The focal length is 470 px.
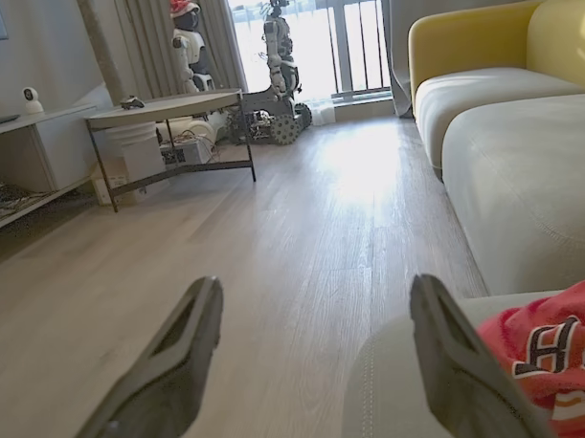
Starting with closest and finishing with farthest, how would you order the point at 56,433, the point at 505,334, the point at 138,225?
the point at 505,334 < the point at 56,433 < the point at 138,225

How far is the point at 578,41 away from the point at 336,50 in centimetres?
235.8

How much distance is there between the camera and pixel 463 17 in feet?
8.699

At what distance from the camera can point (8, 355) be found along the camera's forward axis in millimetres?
1273

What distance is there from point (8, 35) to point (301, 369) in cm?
243.6

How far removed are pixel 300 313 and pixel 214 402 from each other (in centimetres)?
33.2

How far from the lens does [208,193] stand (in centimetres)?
242.5

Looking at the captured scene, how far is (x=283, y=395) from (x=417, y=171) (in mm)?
1472

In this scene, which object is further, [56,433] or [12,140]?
[12,140]

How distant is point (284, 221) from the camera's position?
1869 mm

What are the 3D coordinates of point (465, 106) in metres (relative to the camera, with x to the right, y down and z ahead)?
(0.630, -0.407, 1.697)

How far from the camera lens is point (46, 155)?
218.8cm

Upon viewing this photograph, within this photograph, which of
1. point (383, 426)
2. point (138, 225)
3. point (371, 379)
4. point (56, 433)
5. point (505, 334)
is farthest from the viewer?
point (138, 225)

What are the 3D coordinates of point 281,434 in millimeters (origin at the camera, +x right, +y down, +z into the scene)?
(-20, 381, 843)

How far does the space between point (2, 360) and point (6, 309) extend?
34.2cm

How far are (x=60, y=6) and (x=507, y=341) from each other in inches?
133.20

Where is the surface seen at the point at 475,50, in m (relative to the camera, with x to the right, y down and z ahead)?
(1.047, -0.966, 2.665)

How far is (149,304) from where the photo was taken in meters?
1.396

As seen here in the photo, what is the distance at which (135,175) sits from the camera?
245.2cm

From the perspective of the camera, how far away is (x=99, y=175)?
2417 millimetres

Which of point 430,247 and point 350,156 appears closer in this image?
point 430,247

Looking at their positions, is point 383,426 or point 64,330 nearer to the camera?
point 383,426

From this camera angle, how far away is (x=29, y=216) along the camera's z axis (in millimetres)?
2627
